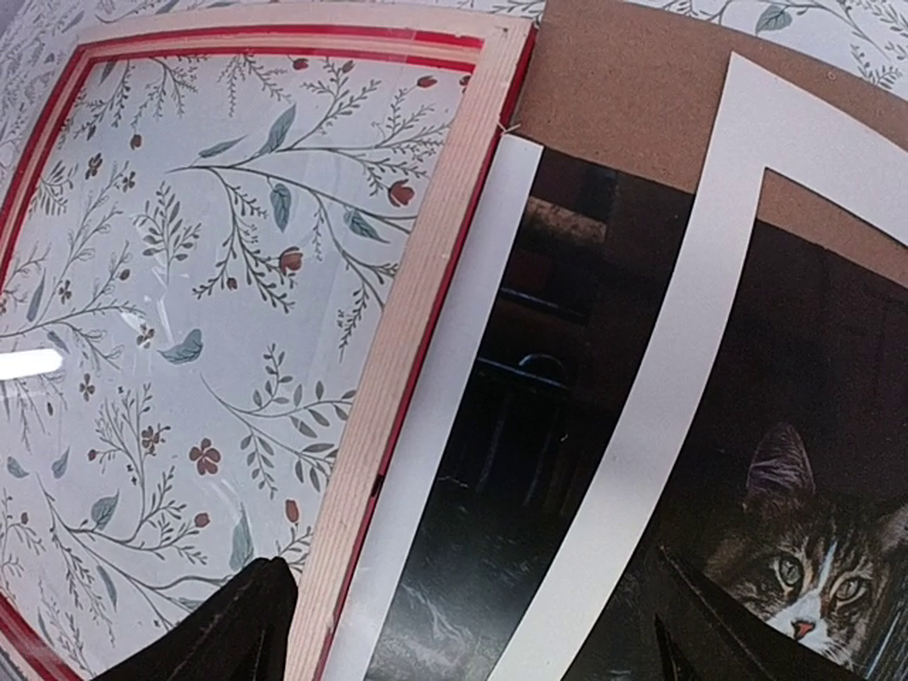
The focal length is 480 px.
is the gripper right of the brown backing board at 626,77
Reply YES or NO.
NO
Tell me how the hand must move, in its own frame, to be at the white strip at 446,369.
The white strip at 446,369 is 0.2 inches left, 0.2 inches up and 3.3 inches forward.
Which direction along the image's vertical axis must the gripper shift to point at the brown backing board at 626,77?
Up, in the image.
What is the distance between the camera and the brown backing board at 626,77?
Its depth is about 6.7 inches.
